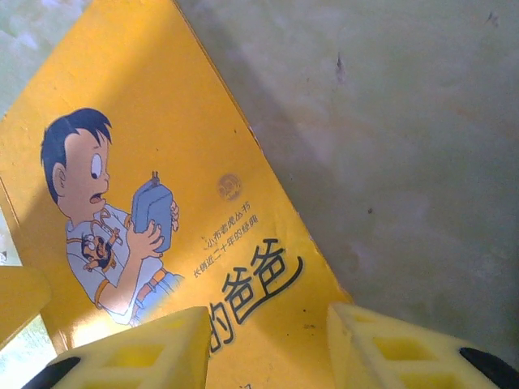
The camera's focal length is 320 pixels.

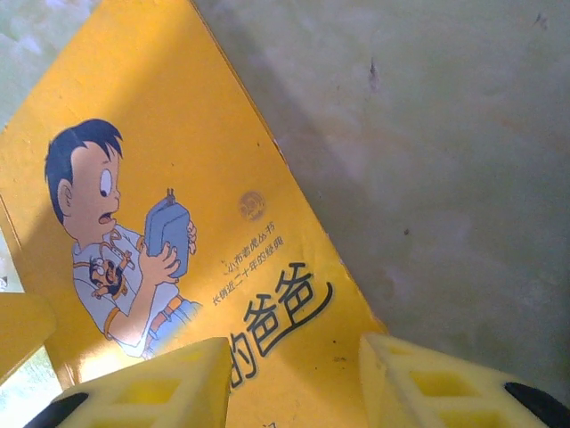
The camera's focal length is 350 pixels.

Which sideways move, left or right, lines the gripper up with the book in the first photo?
left
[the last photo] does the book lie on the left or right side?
left
